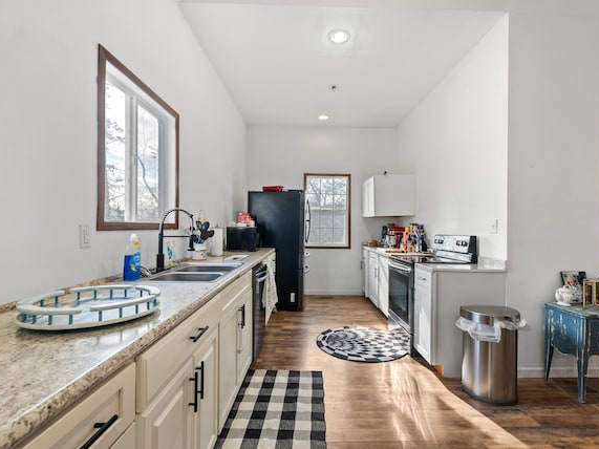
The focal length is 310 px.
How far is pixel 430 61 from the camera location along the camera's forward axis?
320cm

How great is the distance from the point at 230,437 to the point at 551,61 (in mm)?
3574

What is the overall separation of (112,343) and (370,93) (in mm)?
4036

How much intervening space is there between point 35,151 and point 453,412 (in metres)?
2.59

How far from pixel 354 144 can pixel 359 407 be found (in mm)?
4301

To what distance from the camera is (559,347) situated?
7.36 ft

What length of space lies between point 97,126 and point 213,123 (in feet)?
6.82

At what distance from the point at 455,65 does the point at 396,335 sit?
2.98 m

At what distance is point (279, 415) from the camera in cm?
195

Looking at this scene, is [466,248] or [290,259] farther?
[290,259]

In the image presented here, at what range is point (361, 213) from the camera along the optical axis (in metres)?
5.38

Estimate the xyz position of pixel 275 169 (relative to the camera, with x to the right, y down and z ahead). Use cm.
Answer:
(-41, -96, 542)

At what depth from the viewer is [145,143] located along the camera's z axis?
2215 mm

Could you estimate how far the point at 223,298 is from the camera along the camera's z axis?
5.57ft

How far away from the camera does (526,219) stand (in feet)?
8.02

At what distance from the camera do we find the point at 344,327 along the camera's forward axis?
11.8ft

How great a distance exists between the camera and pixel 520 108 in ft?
8.03

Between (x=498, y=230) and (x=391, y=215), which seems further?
(x=391, y=215)

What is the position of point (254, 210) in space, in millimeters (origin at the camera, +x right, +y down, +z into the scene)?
(-629, -200, 4399)

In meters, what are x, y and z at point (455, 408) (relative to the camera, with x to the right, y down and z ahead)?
(1.04, 1.22, 2.02)

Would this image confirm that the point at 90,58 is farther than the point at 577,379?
No

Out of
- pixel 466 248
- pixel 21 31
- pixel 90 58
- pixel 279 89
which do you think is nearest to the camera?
pixel 21 31

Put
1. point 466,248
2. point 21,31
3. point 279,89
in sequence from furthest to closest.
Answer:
1. point 279,89
2. point 466,248
3. point 21,31
